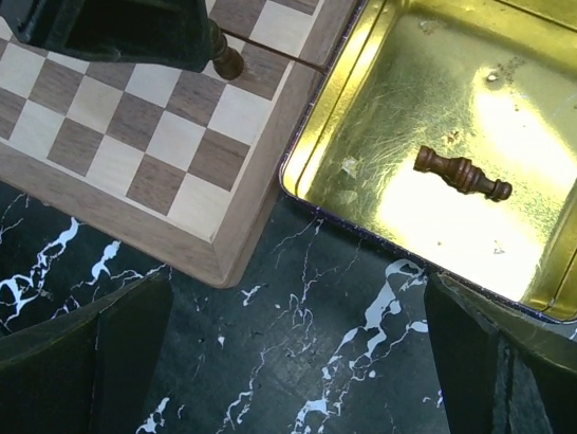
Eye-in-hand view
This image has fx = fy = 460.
With 29 centimetres more along my pointing direction, would I still be short of the checkered wooden board @ (157, 136)? Return a boolean.
false
How far apart sideways are the gripper tips and the gold rectangular tin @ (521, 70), and in what direction, in cm?
13 centimetres to the right
Would you say the checkered wooden board @ (157, 136) is left or right of the gripper?
left
How far must you still advance to be level with the gold rectangular tin, in cm?
17 centimetres
